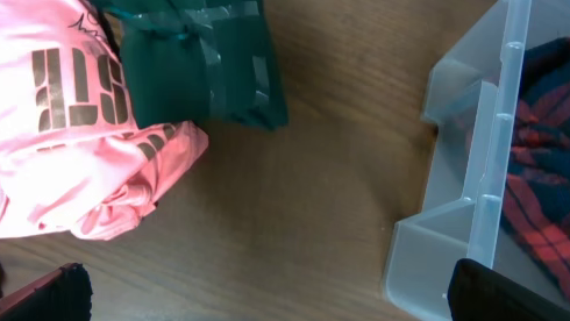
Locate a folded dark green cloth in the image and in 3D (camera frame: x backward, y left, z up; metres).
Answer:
(196, 36), at (-0.286, 0.069, 0.096)

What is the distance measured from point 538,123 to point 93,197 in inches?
13.85

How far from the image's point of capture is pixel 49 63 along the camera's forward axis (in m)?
0.262

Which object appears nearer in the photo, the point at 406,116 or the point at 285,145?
the point at 285,145

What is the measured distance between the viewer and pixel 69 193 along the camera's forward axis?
255 mm

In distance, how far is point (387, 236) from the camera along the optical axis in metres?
0.338

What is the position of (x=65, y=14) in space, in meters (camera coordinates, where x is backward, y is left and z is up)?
(-0.278, 0.170, 0.113)

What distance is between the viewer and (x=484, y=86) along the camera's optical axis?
0.263 metres

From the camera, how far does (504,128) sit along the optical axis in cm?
21.9

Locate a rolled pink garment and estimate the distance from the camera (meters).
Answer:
(40,111), 0.255 meters

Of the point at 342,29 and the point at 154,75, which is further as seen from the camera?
the point at 342,29

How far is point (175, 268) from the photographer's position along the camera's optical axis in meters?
0.294

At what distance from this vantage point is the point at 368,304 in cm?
32.2

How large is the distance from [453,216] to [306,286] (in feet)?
0.419

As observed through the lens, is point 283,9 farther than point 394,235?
Yes

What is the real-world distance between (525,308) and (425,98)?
1.078 feet

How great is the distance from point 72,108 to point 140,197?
0.261ft

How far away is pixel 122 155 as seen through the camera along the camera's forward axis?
270mm

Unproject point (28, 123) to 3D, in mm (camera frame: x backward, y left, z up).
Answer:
(-253, 181, 26)
